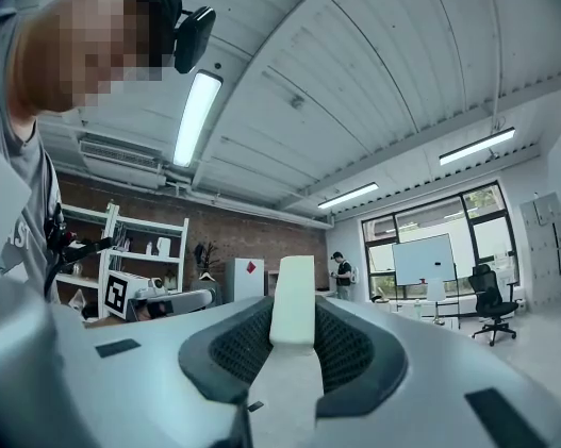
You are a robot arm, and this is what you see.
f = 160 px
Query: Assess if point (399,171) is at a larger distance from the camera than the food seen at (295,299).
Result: yes
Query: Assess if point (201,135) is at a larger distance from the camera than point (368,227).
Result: no
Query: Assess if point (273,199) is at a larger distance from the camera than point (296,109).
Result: yes
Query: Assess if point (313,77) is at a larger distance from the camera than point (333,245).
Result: no
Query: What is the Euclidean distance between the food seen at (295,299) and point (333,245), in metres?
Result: 5.01 meters
